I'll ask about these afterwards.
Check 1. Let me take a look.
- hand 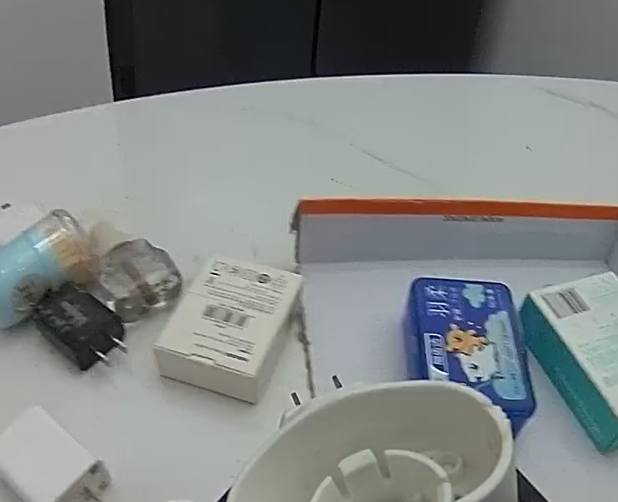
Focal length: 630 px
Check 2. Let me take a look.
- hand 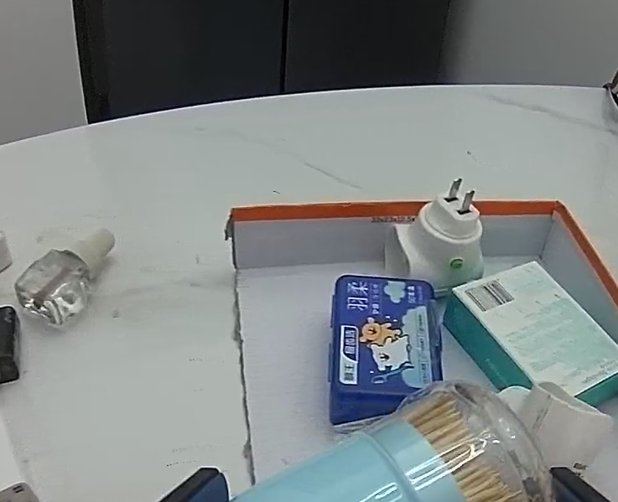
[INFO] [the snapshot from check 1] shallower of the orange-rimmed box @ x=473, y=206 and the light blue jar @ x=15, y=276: The light blue jar.
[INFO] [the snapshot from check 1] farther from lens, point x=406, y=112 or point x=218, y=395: Point x=406, y=112.
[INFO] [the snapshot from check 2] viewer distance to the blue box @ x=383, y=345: 32.7 centimeters.
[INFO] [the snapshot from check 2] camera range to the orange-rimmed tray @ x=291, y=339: 37.2 centimeters.
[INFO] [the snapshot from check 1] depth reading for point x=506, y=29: 140.9 centimeters.
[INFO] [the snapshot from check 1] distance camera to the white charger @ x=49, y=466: 25.8 centimeters.
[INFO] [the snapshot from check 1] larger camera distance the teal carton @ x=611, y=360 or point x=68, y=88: Point x=68, y=88.
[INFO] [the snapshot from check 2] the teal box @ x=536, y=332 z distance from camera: 33.8 centimeters.
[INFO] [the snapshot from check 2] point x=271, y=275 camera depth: 41.3 centimeters.
